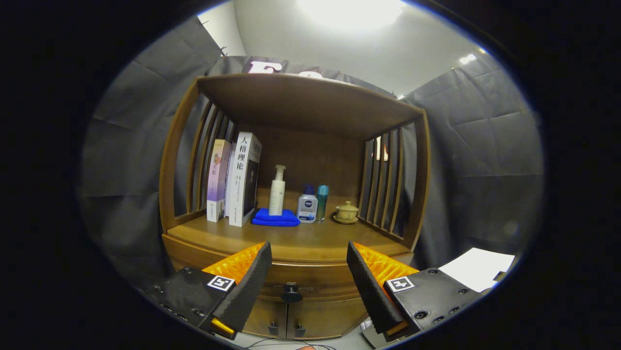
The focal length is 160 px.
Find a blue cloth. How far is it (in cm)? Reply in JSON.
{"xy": [285, 220], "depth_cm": 41.9}
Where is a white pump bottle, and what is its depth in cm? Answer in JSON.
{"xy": [277, 192], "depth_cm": 46.7}
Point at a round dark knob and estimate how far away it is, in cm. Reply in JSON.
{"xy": [292, 297], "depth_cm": 20.1}
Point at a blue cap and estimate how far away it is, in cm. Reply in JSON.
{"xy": [322, 190], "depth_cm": 50.3}
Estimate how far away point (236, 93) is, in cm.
30.4
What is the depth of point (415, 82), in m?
1.211
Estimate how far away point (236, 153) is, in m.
0.354
